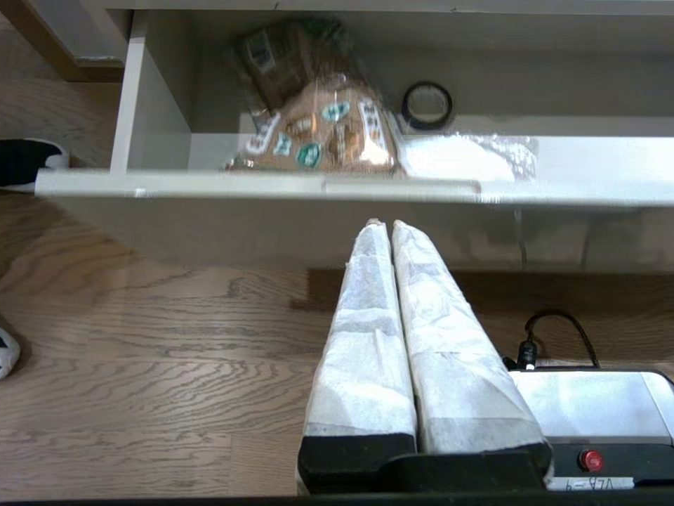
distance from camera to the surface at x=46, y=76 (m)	1.10
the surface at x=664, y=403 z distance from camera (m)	0.64
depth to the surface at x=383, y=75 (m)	0.62
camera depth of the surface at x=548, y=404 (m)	0.64
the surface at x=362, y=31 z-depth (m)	0.58
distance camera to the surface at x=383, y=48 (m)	0.62
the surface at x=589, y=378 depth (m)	0.65
